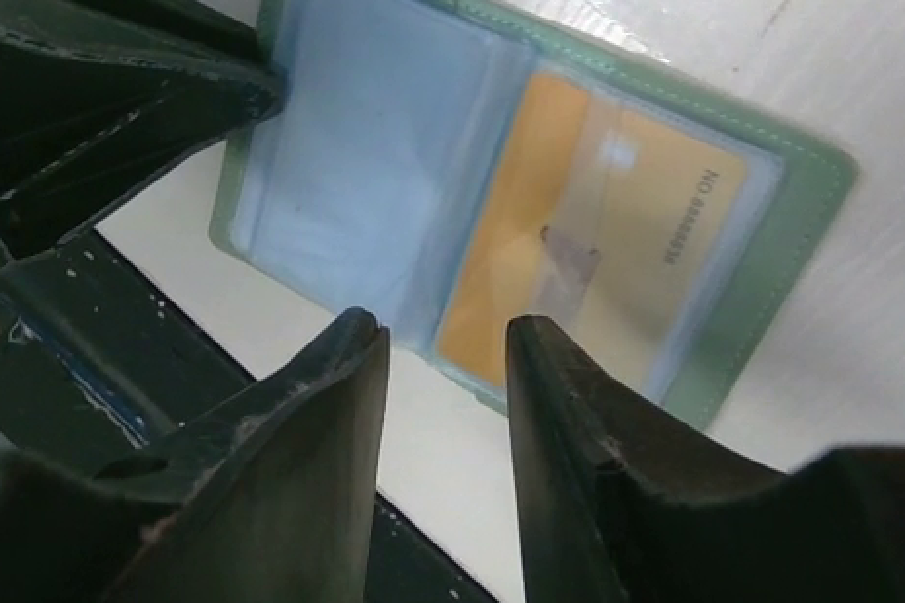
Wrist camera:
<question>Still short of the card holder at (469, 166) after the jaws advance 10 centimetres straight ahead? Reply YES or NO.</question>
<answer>NO</answer>
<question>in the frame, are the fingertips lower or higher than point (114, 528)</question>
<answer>Higher</answer>
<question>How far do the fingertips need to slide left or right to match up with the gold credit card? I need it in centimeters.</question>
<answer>Right by 3.8 centimetres</answer>
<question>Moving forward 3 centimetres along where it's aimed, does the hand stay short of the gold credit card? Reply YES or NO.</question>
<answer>YES</answer>
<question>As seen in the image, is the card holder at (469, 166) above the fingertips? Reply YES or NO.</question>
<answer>YES</answer>
